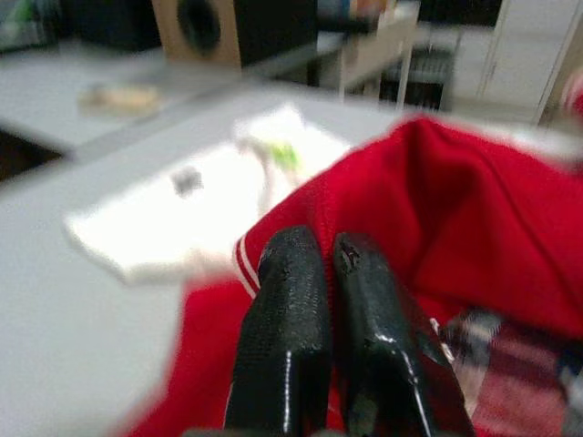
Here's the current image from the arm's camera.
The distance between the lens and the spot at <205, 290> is 10.1 inches.
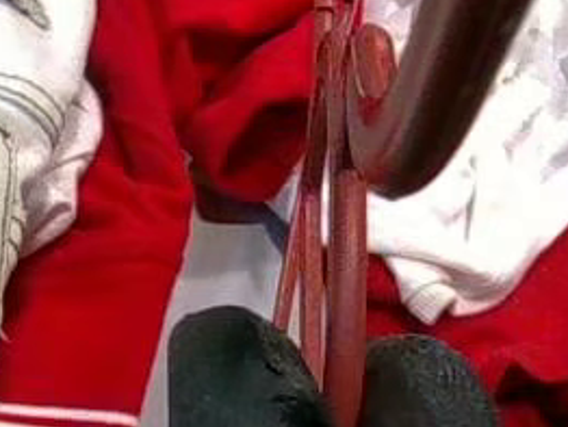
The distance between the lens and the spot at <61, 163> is 9.9 inches.
